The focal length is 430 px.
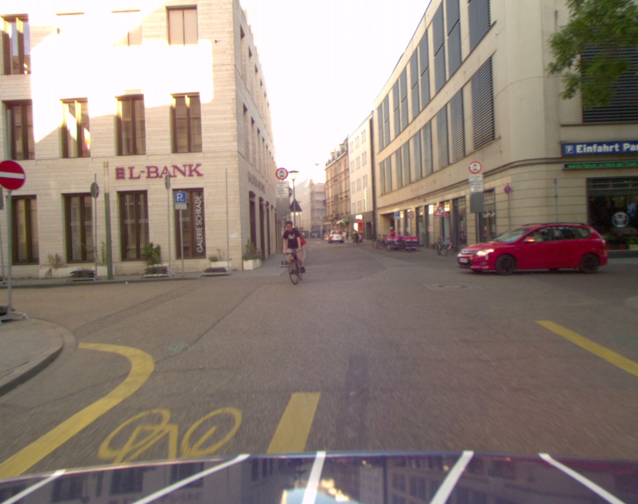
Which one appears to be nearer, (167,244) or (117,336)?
(117,336)

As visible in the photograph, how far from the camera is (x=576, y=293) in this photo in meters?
8.90

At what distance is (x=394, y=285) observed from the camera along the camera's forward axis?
34.5ft

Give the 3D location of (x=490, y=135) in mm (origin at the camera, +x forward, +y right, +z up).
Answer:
(20841, 8305, 5655)

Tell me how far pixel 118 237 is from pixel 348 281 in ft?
37.9

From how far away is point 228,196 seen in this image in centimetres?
1824

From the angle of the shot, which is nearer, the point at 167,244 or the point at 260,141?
the point at 167,244

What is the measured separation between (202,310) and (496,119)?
1716 centimetres

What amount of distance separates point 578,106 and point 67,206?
863 inches

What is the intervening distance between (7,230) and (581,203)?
2439cm

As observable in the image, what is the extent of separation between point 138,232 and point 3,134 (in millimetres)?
7073

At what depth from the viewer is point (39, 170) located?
1835 centimetres

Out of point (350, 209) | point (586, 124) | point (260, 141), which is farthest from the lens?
point (350, 209)

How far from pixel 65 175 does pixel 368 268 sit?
13.7 meters

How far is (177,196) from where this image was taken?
1610 cm

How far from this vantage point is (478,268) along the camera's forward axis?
13853 millimetres

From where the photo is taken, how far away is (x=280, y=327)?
753 centimetres

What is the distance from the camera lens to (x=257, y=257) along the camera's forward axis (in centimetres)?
1871

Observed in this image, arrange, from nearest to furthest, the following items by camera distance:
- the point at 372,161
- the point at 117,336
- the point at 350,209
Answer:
the point at 117,336 → the point at 372,161 → the point at 350,209

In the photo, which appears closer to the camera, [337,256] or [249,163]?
[249,163]

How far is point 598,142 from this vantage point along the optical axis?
1751 centimetres

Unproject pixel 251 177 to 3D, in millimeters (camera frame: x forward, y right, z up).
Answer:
(21076, -3320, 3643)

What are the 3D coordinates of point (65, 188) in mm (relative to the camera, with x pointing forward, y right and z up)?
(18374, -10740, 2691)
